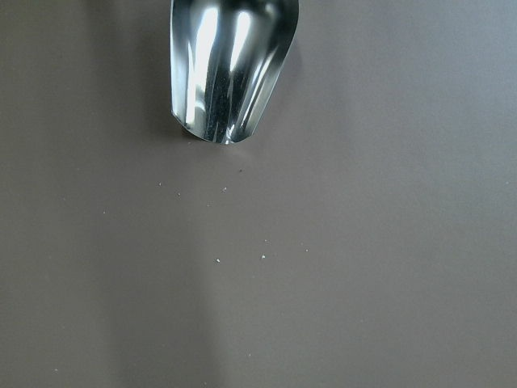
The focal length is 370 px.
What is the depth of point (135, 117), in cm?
32.1
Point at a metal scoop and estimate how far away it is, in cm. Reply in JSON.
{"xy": [230, 44], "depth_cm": 29.8}
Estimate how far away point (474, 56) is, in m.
0.321
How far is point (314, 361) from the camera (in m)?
0.328
